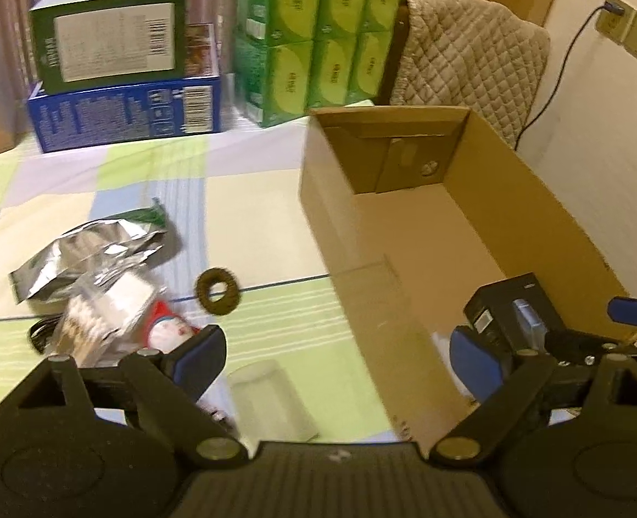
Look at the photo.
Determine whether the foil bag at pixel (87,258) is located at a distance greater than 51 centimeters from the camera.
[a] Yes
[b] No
b
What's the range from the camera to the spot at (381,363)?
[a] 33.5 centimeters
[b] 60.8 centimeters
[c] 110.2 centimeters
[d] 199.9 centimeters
a
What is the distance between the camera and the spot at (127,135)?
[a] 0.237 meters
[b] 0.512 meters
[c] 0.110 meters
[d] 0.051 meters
b
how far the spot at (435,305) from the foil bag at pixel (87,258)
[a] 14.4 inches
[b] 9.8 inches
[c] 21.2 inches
a
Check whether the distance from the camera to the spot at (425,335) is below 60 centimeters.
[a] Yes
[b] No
a
